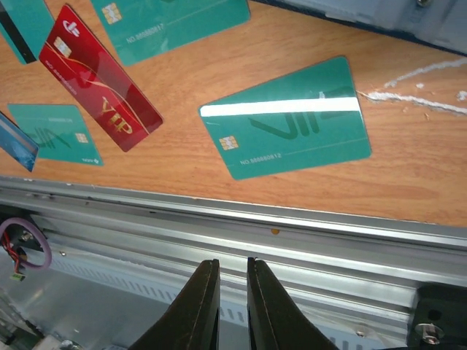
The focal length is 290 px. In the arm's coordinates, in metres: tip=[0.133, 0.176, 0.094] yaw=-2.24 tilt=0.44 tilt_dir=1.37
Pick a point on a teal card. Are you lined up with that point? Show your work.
Teal card: pixel (299, 120)
Where the gripper would land: (295, 146)
Gap right in the image ≈ 0.001 m
Gap up in the image ≈ 0.017 m
Image right, in the arm's axes = (cos(yaw), sin(yaw)) = (cos(-2.24), sin(-2.24)) = (-0.620, -0.784)
Image up, in the arm's axes = (-sin(yaw), cos(yaw)) = (0.784, -0.620)
Move = gap right · image right + gap up · image up = 0.001 · (-0.620, -0.784) + 0.017 · (0.784, -0.620) = (0.013, -0.011) m
Goal = tip + move = (0.133, 0.176) + (0.013, -0.011) = (0.146, 0.165) m
Length of the move = √(0.013² + (-0.011)²) = 0.017 m
Lined up (within 0.02 m)? 0.017 < 0.02, so yes
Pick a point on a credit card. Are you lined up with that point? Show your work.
Credit card: pixel (143, 28)
Where the gripper would land: (295, 146)
Gap right in the image ≈ -0.087 m
Gap up in the image ≈ 0.056 m
Image right, in the arm's axes = (cos(yaw), sin(yaw)) = (cos(-2.24), sin(-2.24)) = (-0.620, -0.784)
Image up, in the arm's axes = (-sin(yaw), cos(yaw)) = (0.784, -0.620)
Move = gap right · image right + gap up · image up = -0.087 · (-0.620, -0.784) + 0.056 · (0.784, -0.620) = (0.098, 0.033) m
Goal = tip + move = (0.133, 0.176) + (0.098, 0.033) = (0.231, 0.209) m
Length of the move = √(0.098² + 0.033²) = 0.103 m
Lined up (within 0.02 m)? 0.103 ≥ 0.02, so no
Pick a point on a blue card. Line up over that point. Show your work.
Blue card: pixel (26, 21)
Where the gripper would land: (295, 146)
Gap right in the image ≈ -0.176 m
Gap up in the image ≈ 0.055 m
Image right, in the arm's axes = (cos(yaw), sin(yaw)) = (cos(-2.24), sin(-2.24)) = (-0.620, -0.784)
Image up, in the arm's axes = (-sin(yaw), cos(yaw)) = (0.784, -0.620)
Move = gap right · image right + gap up · image up = -0.176 · (-0.620, -0.784) + 0.055 · (0.784, -0.620) = (0.152, 0.104) m
Goal = tip + move = (0.133, 0.176) + (0.152, 0.104) = (0.285, 0.280) m
Length of the move = √(0.152² + 0.104²) = 0.184 m
Already lined up (within 0.02 m)? 0.184 ≥ 0.02, so no
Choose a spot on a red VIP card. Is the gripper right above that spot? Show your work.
Red VIP card: pixel (74, 55)
Where the gripper would land: (295, 146)
Gap right in the image ≈ -0.145 m
Gap up in the image ≈ 0.037 m
Image right, in the arm's axes = (cos(yaw), sin(yaw)) = (cos(-2.24), sin(-2.24)) = (-0.620, -0.784)
Image up, in the arm's axes = (-sin(yaw), cos(yaw)) = (0.784, -0.620)
Move = gap right · image right + gap up · image up = -0.145 · (-0.620, -0.784) + 0.037 · (0.784, -0.620) = (0.119, 0.091) m
Goal = tip + move = (0.133, 0.176) + (0.119, 0.091) = (0.252, 0.267) m
Length of the move = √(0.119² + 0.091²) = 0.150 m
Lined up (within 0.02 m)? 0.150 ≥ 0.02, so no
